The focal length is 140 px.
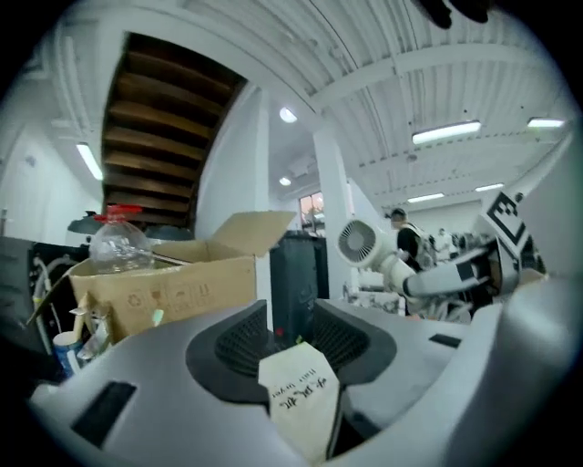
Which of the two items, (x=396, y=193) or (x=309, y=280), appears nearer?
(x=309, y=280)

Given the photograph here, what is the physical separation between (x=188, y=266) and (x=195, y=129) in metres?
1.595

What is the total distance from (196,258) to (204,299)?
0.527m

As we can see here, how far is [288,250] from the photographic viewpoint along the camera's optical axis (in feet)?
3.300

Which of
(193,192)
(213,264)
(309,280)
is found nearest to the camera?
(213,264)

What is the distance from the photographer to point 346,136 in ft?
6.153

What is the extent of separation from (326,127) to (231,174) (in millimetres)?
1339

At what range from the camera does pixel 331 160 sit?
1404 mm

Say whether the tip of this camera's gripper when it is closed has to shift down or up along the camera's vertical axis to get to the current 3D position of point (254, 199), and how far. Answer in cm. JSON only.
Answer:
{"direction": "up", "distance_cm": 25.4}

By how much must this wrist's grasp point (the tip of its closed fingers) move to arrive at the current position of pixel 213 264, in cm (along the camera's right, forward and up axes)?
(-21.6, 23.2, -3.0)

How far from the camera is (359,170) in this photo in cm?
271.1

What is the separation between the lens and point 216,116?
1072 millimetres

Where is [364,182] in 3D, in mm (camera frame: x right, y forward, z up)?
(1879, 3113, 1280)

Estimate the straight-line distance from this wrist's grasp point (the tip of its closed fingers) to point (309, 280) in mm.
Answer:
1073

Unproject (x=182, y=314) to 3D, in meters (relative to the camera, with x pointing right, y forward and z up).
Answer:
(-0.282, 0.275, -0.211)

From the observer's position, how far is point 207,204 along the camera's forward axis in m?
1.551

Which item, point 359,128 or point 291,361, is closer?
point 291,361

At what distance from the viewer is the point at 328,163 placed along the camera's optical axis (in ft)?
4.674

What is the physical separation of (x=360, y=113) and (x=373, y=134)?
0.528 meters

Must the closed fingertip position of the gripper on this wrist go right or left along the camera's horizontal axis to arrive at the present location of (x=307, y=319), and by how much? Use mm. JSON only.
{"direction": "right", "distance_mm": 130}

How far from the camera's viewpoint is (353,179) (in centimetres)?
290.0

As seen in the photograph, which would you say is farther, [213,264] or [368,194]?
[368,194]

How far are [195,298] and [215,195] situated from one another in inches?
51.30

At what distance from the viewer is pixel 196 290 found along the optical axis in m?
0.306

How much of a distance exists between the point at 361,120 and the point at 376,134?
1.436ft

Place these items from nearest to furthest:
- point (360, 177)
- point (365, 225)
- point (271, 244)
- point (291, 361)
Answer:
point (365, 225), point (291, 361), point (271, 244), point (360, 177)

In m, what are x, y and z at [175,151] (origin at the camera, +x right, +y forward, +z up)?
(-1.241, 1.098, 0.884)
